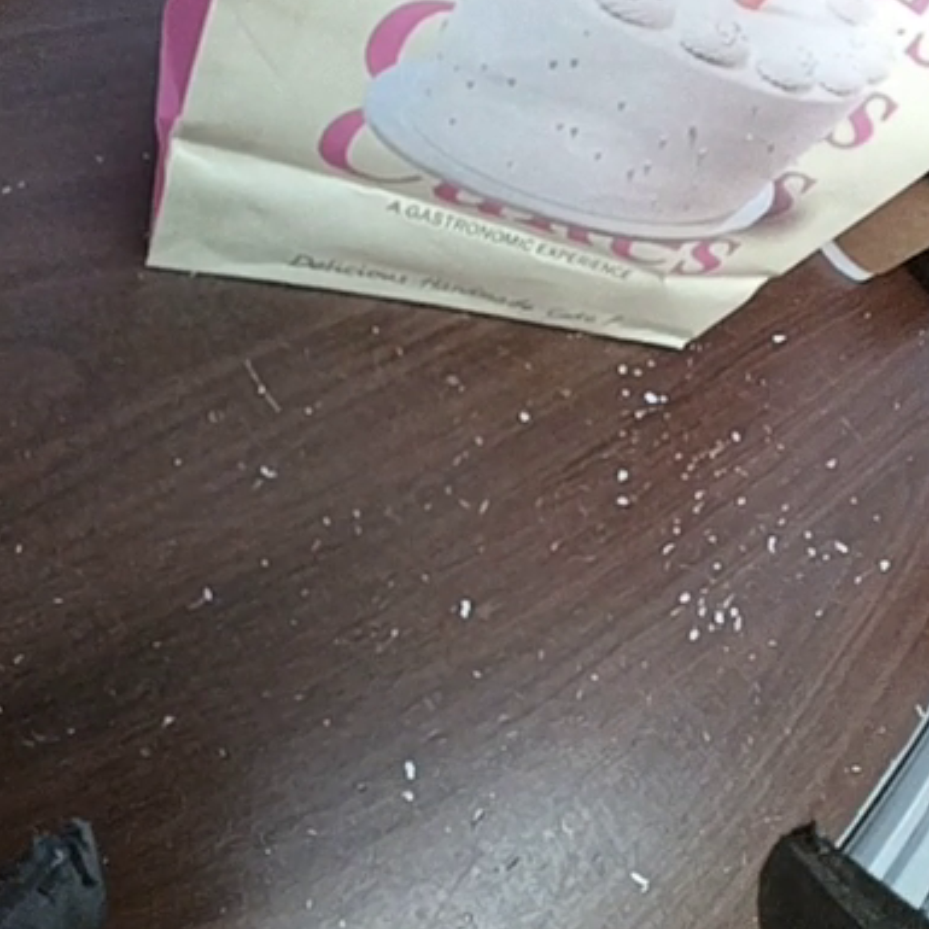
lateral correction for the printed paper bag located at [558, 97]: right
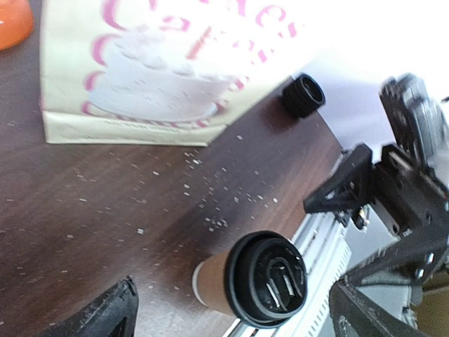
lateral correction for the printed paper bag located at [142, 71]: left
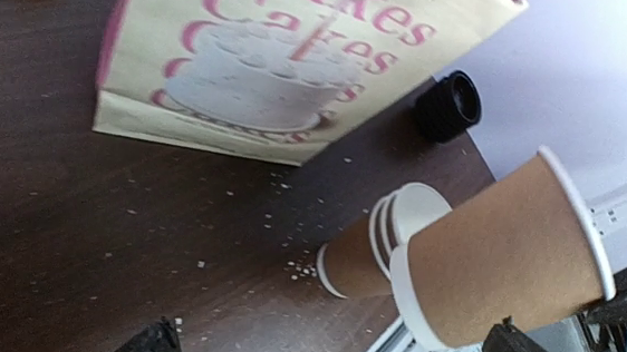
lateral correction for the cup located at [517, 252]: right
